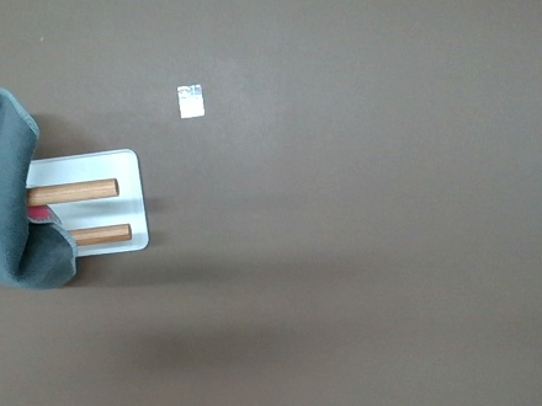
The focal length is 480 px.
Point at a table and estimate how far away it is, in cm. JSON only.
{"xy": [364, 239], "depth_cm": 51.6}
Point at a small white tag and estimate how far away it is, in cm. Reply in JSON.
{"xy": [191, 101], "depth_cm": 48.8}
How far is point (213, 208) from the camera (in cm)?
51.0
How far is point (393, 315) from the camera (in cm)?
53.2
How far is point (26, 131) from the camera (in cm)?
37.1
